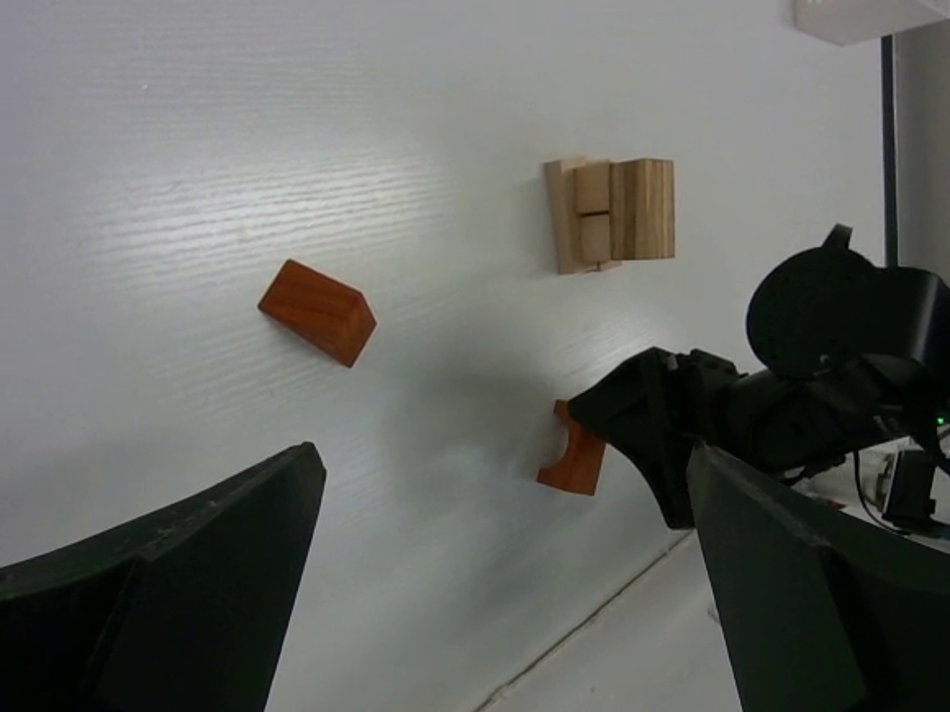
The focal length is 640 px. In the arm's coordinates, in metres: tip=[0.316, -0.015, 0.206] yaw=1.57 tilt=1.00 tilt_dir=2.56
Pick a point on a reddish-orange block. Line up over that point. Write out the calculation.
Reddish-orange block: at (325, 311)
Where the gripper would land: (236, 392)
Gap right in the picture ≈ 0.037 m
Gap up in the picture ≈ 0.037 m
Picture right, in the arm's axes = (cos(yaw), sin(yaw)) = (cos(1.57), sin(1.57)) = (0.001, 1.000)
Picture up, in the arm's axes = (-sin(yaw), cos(yaw)) = (-1.000, 0.001)
Move = gap right × picture right + gap up × picture up = 0.037 × (0.001, 1.000) + 0.037 × (-1.000, 0.001) = (-0.037, 0.037) m
New position = tip + move = (0.316, -0.015) + (-0.037, 0.037) = (0.279, 0.022) m
Distance to move = √((-0.037)² + 0.037²) = 0.052 m
Lined up to begin with (within 0.02 m)? 0.052 ≥ 0.02, so no
